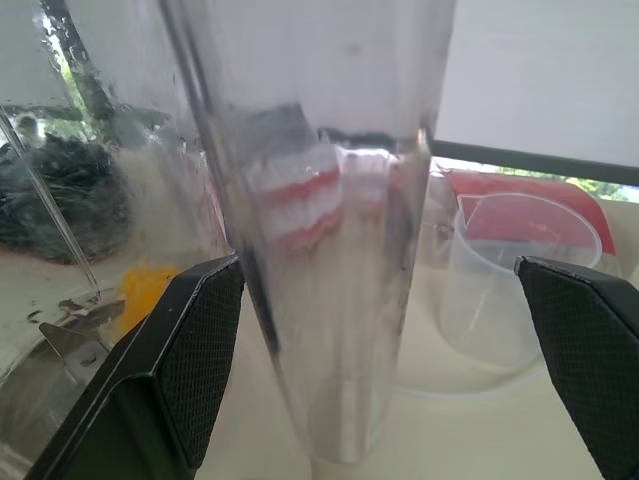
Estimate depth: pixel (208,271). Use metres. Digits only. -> 0.080
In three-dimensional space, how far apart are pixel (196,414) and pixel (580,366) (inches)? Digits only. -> 2.8
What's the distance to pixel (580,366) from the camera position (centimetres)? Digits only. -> 7.5
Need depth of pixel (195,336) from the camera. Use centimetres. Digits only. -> 6.9
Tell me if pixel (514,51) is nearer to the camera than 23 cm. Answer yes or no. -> No
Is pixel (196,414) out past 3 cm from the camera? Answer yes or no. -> Yes
